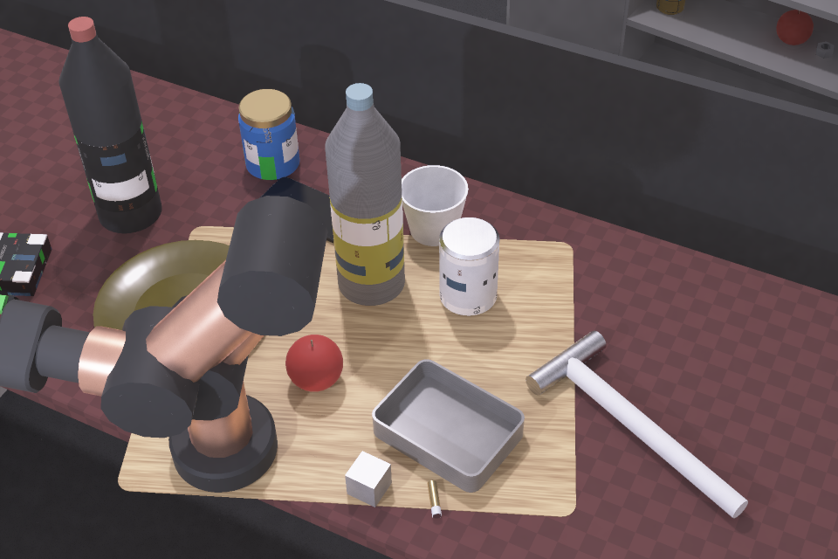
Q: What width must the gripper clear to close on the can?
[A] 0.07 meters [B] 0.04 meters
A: A
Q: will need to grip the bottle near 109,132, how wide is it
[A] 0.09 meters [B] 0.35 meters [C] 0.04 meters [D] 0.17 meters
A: A
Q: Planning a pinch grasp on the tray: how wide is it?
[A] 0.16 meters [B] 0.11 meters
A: A
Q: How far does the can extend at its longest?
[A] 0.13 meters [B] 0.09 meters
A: A
